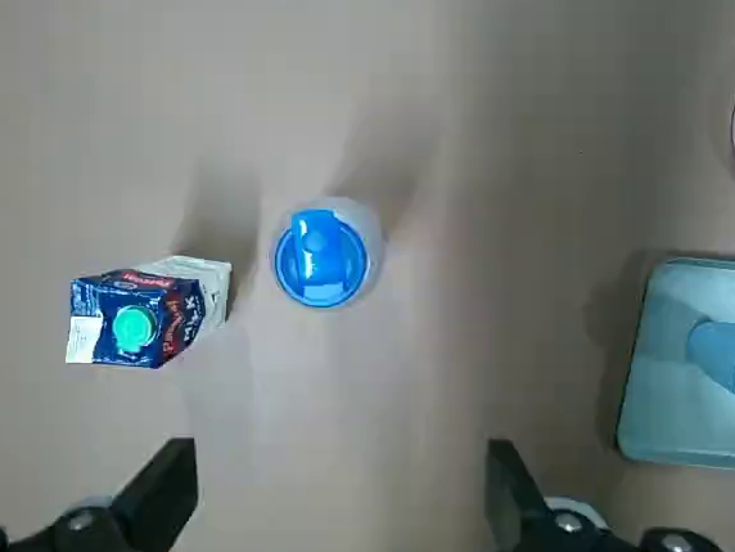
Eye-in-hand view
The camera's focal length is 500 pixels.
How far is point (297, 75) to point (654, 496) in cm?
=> 67.2 cm
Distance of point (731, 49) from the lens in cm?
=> About 54.1 cm.
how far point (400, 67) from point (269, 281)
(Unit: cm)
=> The distance is about 28.1 cm.
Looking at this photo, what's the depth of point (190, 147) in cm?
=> About 56.5 cm.
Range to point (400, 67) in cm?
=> That's 54.9 cm.
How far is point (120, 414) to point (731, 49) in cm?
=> Close to 82.3 cm.
